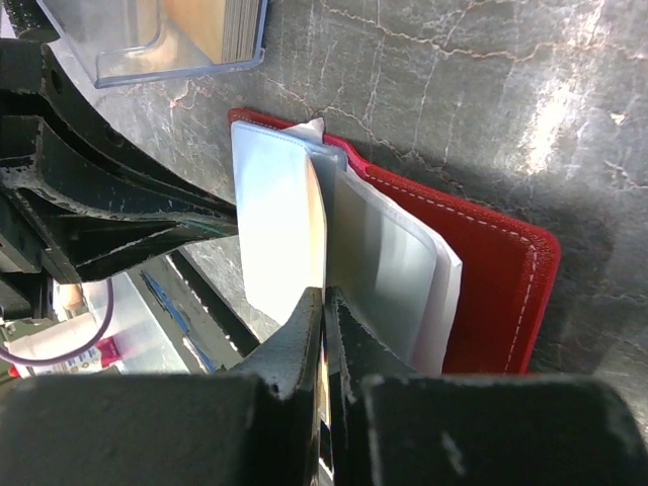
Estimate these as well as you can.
[request] Is pixel (320,173) nearer than 7 centimeters to the camera or not? Format: JSON
[reply] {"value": false}
[request] Is pixel (475,274) nearer than 20 centimeters to the camera or not? Format: JSON
[reply] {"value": true}
[request] Is pixel (479,181) nearer than 6.2 centimeters to the camera or not? Format: JSON
[reply] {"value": false}
[request] Is pixel (644,241) nearer than 3.8 centimeters to the camera or not? Format: JSON
[reply] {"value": false}
[request] Is pixel (455,24) nearer than 4 centimeters to the camera or not? Format: JSON
[reply] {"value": false}
[request] Is pixel (630,458) nearer than 6 centimeters to the camera or not? Format: JSON
[reply] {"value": true}
[request] Straight-line distance, pixel (644,241) to pixel (320,173) in centimeters? Format: JSON
[reply] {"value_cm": 10.4}
